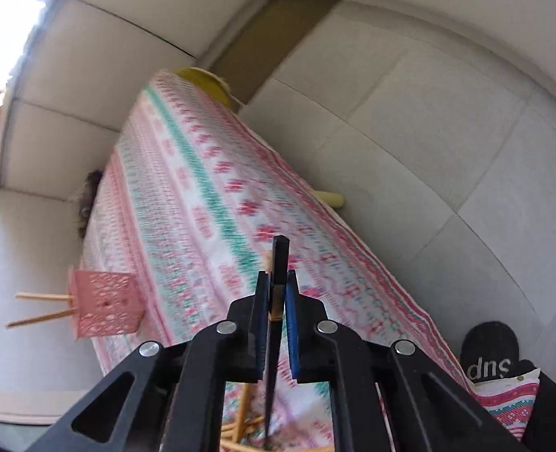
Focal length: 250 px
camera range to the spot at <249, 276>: 0.174 m.
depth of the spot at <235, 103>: 0.714 m.
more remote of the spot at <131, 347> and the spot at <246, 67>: The spot at <246, 67>.
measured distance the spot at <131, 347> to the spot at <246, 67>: 0.841 m.
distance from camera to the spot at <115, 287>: 0.274 m.
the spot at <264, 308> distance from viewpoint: 0.090 m.
